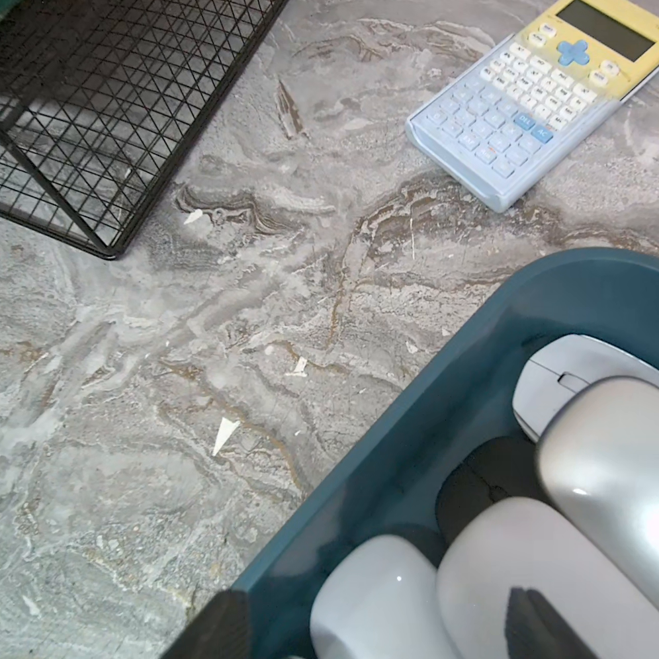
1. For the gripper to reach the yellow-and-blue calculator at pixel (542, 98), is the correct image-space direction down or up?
up
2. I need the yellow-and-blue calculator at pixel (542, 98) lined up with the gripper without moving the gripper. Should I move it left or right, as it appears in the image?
left
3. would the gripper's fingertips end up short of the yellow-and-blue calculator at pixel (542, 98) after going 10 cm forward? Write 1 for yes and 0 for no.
1
